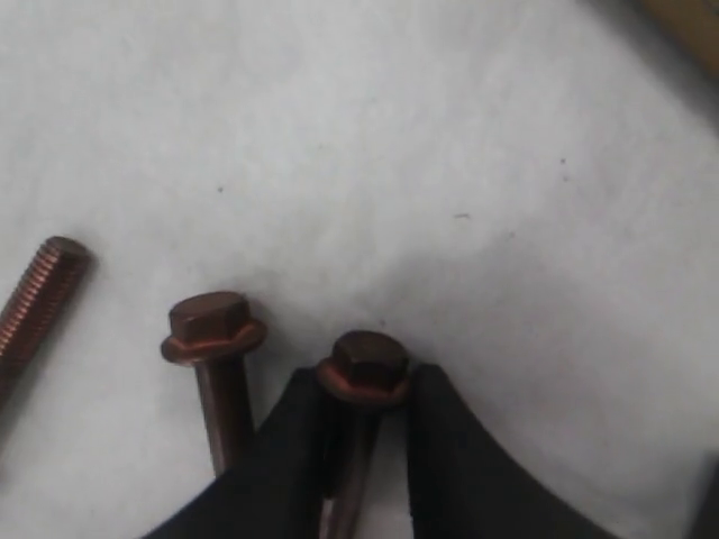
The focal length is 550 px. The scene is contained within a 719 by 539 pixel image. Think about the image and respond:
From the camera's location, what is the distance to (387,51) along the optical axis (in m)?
0.109

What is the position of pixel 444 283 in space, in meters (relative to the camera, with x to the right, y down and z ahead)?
(0.017, 0.008, 0.117)

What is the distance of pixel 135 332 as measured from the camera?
12.1 centimetres

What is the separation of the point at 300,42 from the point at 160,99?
0.031m

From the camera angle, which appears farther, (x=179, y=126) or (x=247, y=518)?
(x=179, y=126)

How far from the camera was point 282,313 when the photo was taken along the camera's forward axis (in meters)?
0.119

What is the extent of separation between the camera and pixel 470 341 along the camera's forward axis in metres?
0.120

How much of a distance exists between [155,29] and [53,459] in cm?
9.8

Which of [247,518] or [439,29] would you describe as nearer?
[247,518]

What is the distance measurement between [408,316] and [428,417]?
31 mm

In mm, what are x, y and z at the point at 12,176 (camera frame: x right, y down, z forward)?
(-73, -14, 115)

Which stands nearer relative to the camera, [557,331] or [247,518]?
[247,518]

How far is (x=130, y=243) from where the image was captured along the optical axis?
11.7cm

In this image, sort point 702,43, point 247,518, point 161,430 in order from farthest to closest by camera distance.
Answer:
1. point 161,430
2. point 702,43
3. point 247,518

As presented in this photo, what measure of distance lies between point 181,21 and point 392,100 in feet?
0.145

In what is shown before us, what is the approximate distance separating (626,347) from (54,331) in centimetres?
12.4

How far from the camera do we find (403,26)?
0.108 meters

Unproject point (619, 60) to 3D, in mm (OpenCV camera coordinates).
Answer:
(50, -36, 108)

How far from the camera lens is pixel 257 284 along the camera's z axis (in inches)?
4.65

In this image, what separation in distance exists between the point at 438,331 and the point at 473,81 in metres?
0.053

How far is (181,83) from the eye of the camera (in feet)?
0.363

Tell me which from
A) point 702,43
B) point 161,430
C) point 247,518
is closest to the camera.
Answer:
point 247,518

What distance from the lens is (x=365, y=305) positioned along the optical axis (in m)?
0.119
